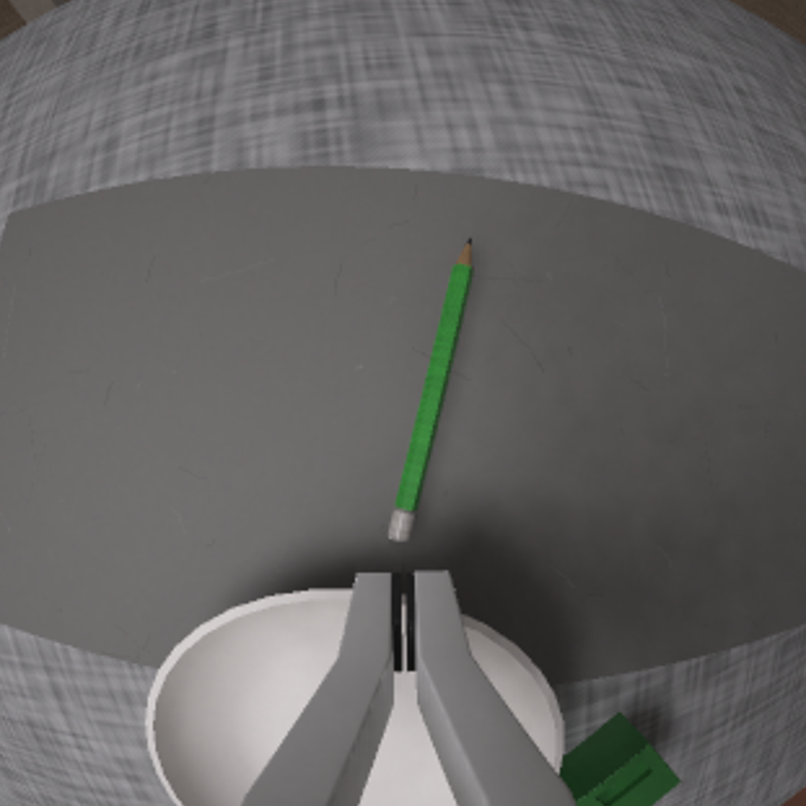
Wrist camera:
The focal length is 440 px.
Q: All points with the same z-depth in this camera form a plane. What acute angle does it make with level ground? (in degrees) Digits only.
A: 6
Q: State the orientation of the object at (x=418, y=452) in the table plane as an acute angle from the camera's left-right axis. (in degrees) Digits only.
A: 76
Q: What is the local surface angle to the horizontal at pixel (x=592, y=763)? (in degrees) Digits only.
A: 90
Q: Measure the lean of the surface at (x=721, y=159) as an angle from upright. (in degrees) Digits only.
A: 90
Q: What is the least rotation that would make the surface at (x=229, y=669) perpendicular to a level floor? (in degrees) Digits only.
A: 53
